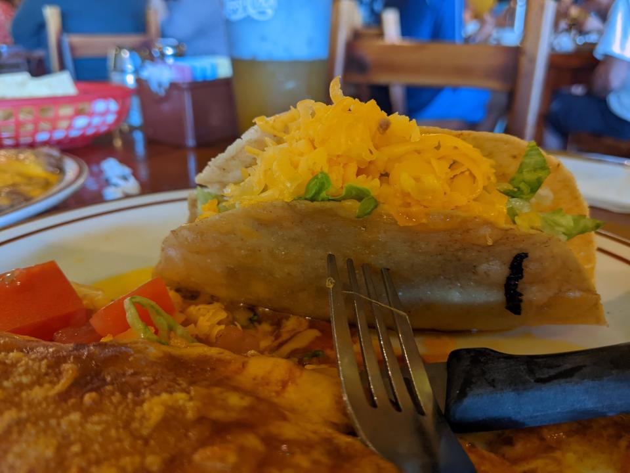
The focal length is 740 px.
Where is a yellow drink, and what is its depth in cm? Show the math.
Location: (275, 86)
Edges: (235, 96), (326, 73)
Apparent size = sqrt((326 - 235)^2 + (96 - 73)^2) = 94 px
Real size ≈ 7.5 cm
Depth = focal length * real size / apparent size = 740 * 7.5 / 94 = 59.0 cm
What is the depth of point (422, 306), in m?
0.313
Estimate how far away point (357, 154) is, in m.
0.286
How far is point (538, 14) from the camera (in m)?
0.521
